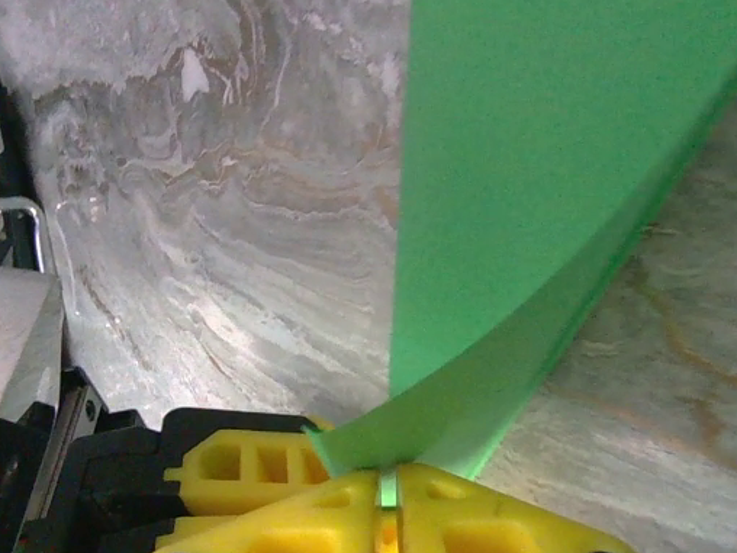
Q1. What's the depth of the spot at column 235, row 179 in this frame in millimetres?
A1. The image puts the spot at column 235, row 179 at a depth of 197 millimeters.

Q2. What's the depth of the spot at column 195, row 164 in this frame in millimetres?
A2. The image puts the spot at column 195, row 164 at a depth of 219 millimeters.

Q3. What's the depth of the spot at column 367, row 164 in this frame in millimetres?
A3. The image puts the spot at column 367, row 164 at a depth of 144 millimeters.

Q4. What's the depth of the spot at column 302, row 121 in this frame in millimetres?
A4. The image puts the spot at column 302, row 121 at a depth of 162 millimeters.

